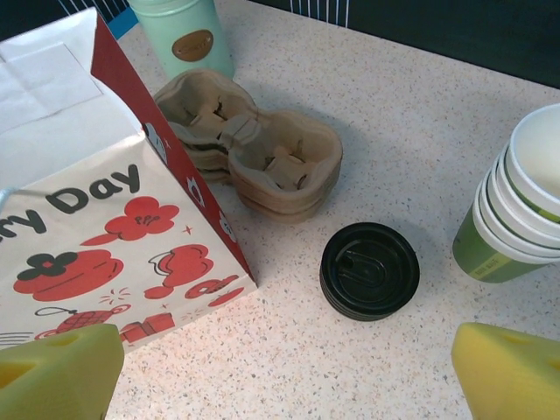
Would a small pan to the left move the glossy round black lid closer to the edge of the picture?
yes
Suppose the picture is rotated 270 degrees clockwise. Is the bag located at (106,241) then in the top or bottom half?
bottom
